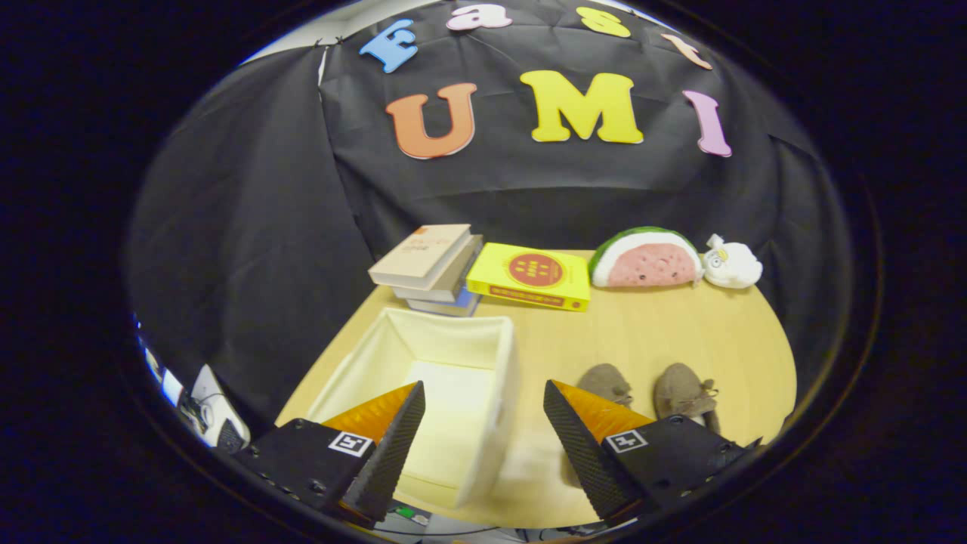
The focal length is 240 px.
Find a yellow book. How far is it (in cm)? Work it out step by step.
Pixel: (531, 275)
Edges: (474, 265), (589, 286)
Size in the image = sqrt((589 - 474)**2 + (286 - 265)**2) = 117 px
Physical size ~ 26.9 cm
Depth = focal length * physical size / size in the image = 240 * 26.9 / 117 = 55.2 cm
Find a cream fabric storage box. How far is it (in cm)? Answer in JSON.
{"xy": [483, 332], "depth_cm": 30.4}
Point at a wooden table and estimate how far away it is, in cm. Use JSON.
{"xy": [650, 325], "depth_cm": 42.5}
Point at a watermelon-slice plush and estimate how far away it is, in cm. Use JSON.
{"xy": [645, 259], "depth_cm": 47.1}
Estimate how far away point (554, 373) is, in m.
0.376
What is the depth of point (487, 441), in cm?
16.4
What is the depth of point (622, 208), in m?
0.707
